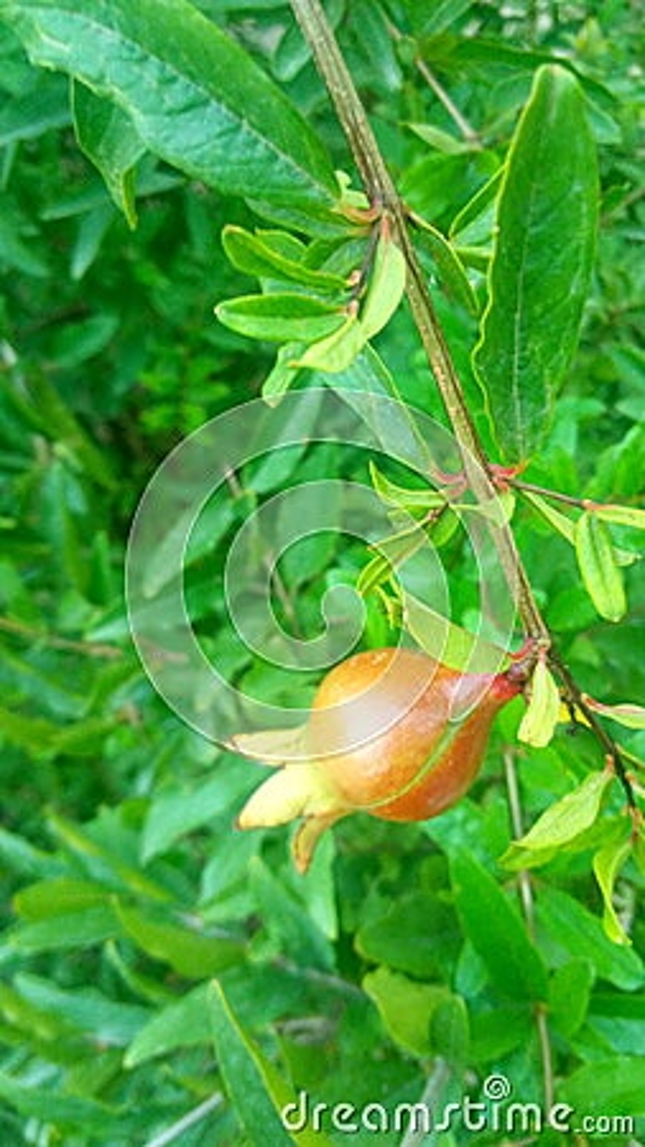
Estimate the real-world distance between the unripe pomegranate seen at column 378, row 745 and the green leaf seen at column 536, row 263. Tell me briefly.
8.8 cm
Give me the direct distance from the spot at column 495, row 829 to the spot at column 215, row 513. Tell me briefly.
It comes to 11.9 cm.
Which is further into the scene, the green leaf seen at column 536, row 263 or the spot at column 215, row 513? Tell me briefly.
That's the spot at column 215, row 513.
